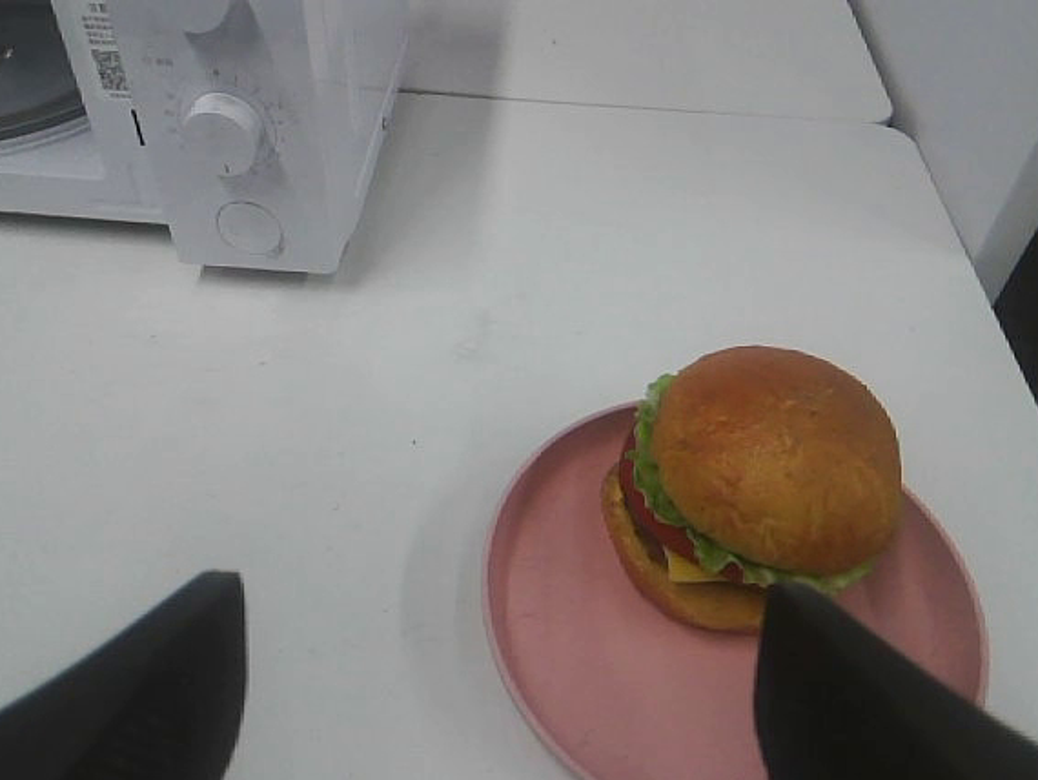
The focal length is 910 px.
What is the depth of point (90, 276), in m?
0.535
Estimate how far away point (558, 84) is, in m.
0.700
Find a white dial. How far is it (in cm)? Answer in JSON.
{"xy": [223, 128], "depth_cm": 44.4}
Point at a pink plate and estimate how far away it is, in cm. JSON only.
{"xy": [630, 693], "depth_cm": 36.5}
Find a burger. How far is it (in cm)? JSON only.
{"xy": [753, 478], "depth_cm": 33.8}
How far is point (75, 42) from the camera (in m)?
0.436
